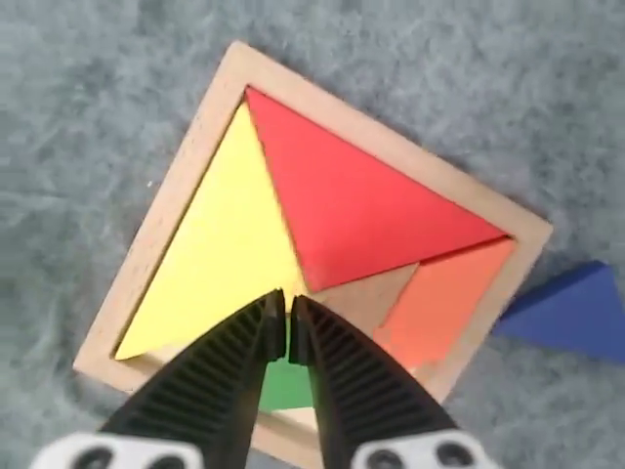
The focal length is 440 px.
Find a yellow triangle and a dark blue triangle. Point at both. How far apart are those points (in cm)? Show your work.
Yellow triangle: pixel (230, 253), depth: about 15.1 cm
Dark blue triangle: pixel (573, 313), depth: about 16.3 cm
Gap across the image: about 12.5 cm
Depth gap = 16.3 - 15.1 = 1.2 cm
Straight-line distance = sqrt(gap across the image^2 + depth gap^2) = sqrt(12.5^2 + 1.2^2) = 12.6 cm
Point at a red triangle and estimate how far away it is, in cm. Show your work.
Position in the image: (361, 220)
Edge pixels: (307, 282), (377, 159)
Apparent span = sqrt((377 - 307)^2 + (282 - 159)^2) = 142 px
Actual span: about 4.8 cm
Distance from the camera = focal length * actual span / apparent span = 440 * 4.8 / 142 = 14.9 cm
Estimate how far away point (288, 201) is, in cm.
14.9
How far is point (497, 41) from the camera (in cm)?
15.0
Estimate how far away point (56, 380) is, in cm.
16.3
